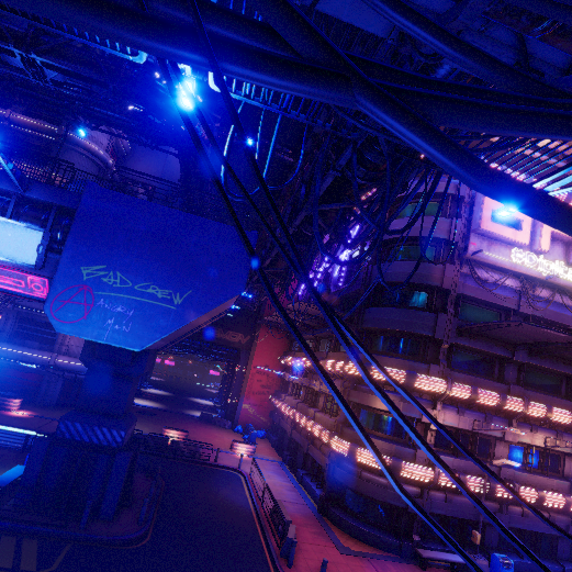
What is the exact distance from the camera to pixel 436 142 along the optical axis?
177 cm

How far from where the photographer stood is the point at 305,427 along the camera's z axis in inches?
1033

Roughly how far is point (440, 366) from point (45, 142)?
4292cm

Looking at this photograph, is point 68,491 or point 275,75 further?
point 68,491

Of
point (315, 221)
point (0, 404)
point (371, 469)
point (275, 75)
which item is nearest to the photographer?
point (275, 75)

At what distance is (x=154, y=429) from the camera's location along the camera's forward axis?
3093cm

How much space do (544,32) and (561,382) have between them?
26141 millimetres

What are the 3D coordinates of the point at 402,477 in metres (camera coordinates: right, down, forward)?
(6.26, 10.40, 18.66)

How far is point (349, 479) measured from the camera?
64.7 ft

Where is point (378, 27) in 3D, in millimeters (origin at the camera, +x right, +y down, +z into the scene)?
(1082, -3047, 4430)

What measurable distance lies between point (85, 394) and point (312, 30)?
1798cm

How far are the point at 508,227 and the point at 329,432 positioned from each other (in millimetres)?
16360

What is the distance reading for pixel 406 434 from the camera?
64.5 ft

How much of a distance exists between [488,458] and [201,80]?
176 feet

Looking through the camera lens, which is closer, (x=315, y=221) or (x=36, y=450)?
(x=315, y=221)

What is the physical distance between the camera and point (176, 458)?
24798 mm

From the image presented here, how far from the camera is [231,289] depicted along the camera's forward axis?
14969mm

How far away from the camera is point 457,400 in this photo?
65.0 feet

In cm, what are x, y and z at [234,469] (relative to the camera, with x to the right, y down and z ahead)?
(-393, 1385, 2545)

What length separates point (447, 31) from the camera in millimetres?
2292

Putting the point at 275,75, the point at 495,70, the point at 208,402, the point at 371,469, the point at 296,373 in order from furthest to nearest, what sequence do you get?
1. the point at 208,402
2. the point at 296,373
3. the point at 371,469
4. the point at 495,70
5. the point at 275,75

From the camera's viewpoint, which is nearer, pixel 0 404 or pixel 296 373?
pixel 0 404

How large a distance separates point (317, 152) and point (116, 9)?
1470cm
